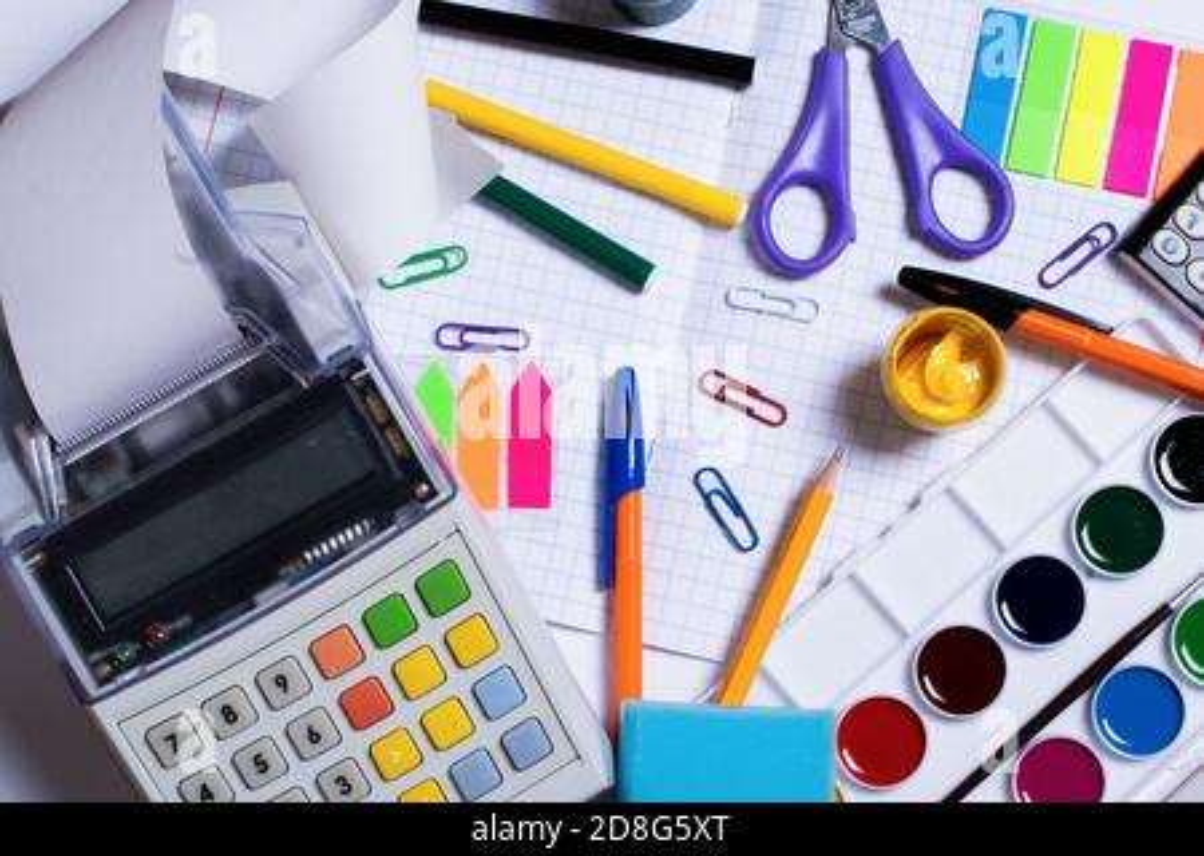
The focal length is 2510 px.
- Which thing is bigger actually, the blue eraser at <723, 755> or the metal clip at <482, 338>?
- the blue eraser
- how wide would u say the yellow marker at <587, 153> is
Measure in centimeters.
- 0.9 cm
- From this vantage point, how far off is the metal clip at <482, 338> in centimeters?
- 78.1 cm
